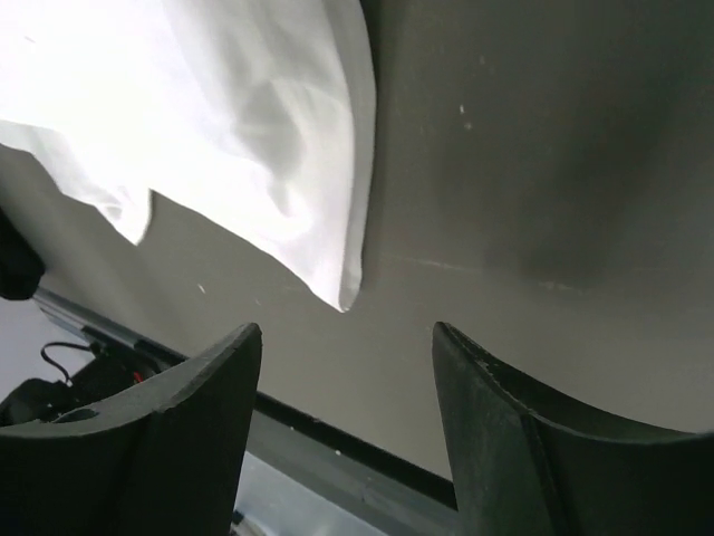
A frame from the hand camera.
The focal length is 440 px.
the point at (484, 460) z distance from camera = 91 mm.
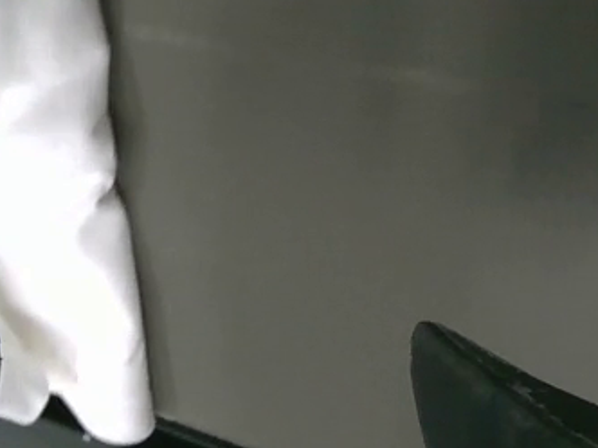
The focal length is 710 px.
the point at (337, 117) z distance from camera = 182 mm.
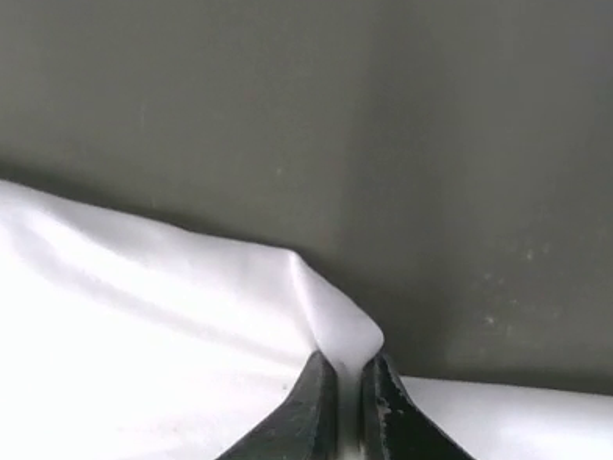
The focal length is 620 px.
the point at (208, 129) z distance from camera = 137 mm.
